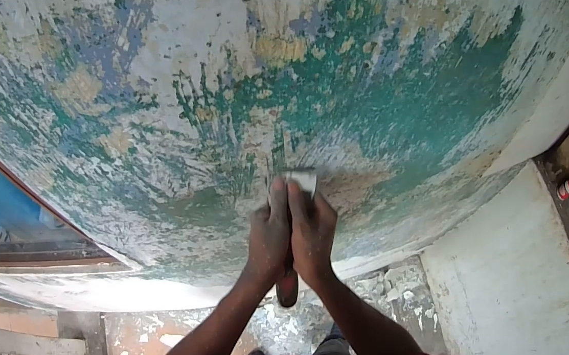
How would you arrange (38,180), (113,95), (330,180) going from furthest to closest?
(330,180)
(38,180)
(113,95)

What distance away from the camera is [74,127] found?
0.244m

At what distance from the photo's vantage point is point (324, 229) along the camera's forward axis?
375mm

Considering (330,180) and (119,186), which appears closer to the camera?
(119,186)

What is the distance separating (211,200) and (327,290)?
0.647ft

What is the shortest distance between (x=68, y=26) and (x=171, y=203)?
0.287m

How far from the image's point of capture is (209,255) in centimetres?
64.9

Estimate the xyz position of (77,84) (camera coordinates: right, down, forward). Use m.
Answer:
(-0.167, -0.072, 0.207)

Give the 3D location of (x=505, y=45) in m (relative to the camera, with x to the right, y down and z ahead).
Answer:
(0.273, -0.145, 0.285)

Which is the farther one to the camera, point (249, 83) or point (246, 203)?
point (246, 203)

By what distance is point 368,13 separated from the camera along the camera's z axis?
220mm

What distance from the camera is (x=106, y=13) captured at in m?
0.165

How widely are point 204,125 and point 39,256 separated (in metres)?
0.679

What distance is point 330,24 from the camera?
0.223 meters

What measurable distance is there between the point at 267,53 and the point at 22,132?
0.251 metres

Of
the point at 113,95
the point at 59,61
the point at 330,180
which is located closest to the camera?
the point at 59,61

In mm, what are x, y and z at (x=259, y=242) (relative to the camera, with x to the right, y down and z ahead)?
(-29, 79, 372)

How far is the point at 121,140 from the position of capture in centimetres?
27.8

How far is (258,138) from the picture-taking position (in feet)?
1.080

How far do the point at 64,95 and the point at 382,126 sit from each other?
1.124ft

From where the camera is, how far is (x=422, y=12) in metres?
0.227

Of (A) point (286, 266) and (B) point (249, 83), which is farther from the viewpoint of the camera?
(A) point (286, 266)

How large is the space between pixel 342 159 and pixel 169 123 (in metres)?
0.228
